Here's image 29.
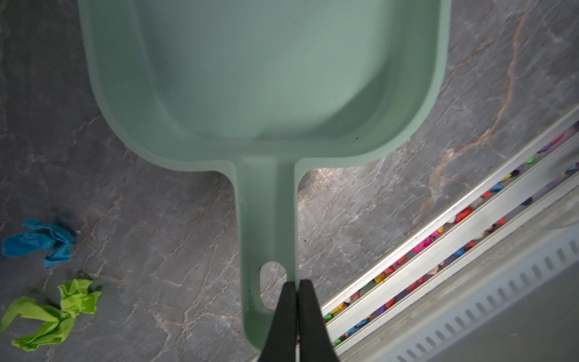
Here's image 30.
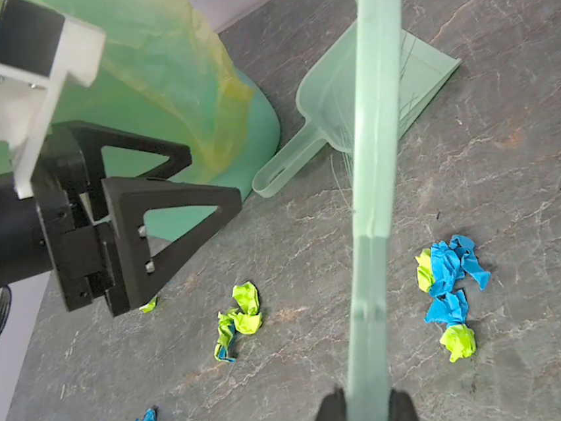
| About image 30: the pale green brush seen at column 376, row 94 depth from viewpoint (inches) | 3.7 |
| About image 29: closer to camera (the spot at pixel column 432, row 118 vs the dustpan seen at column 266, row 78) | dustpan seen at column 266, row 78 |
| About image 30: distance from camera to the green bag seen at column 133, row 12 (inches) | 13.8 |
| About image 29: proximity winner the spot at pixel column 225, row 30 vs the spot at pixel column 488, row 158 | spot at pixel column 225, row 30 |
